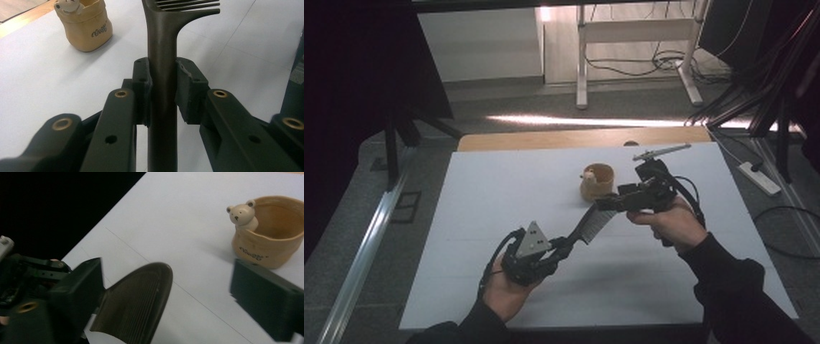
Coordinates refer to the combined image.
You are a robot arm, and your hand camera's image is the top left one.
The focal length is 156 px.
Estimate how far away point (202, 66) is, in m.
0.261
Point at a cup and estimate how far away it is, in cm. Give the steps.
Pixel: (84, 24)
Opposite edges: (64, 29), (106, 12)
Apparent size = sqrt((106 - 64)^2 + (29 - 12)^2) = 45 px
Actual size: about 7.5 cm
Depth = focal length * actual size / apparent size = 156 * 7.5 / 45 = 26.0 cm
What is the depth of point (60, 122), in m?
0.062
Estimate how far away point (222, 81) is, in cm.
24.2
